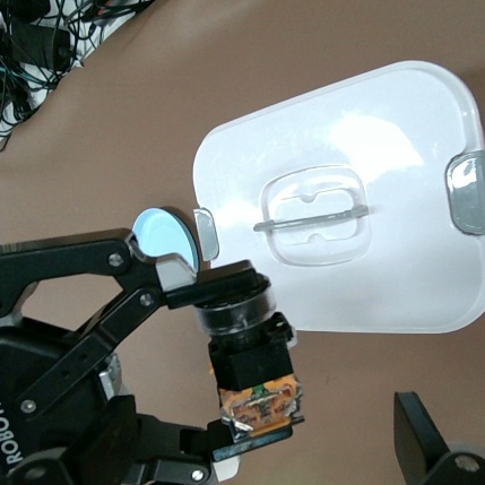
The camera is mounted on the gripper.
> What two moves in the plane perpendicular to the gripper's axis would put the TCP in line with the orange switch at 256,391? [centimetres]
0.8 cm left; 2.2 cm down
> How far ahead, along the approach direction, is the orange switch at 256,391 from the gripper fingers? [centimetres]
5.5 cm
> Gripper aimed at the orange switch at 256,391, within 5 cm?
Yes
